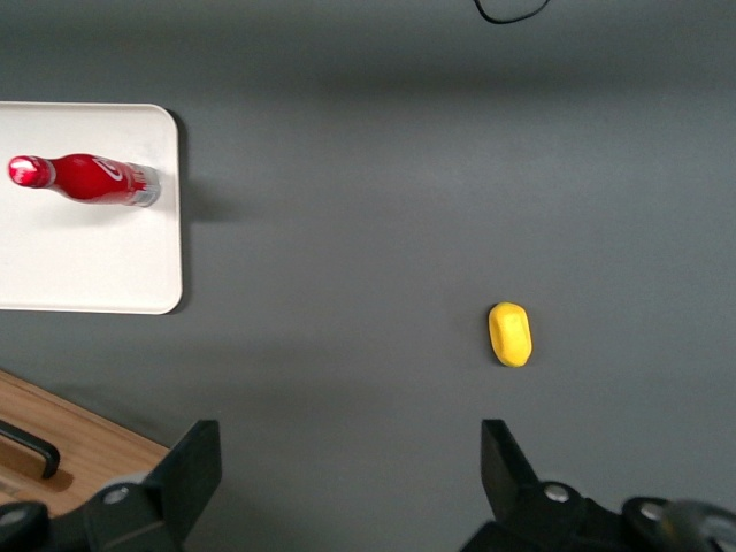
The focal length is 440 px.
The camera sees the point at (151, 441) at a depth of 61 centimetres.
The distance from the camera to the point at (232, 267) comes out to 58 centimetres.
The point at (316, 528) sits 62 centimetres from the camera.
Between the point at (9, 235) and the point at (499, 508), the one more in the foreground is the point at (499, 508).
The distance from the point at (232, 267) to the point at (151, 441) is 27 centimetres.
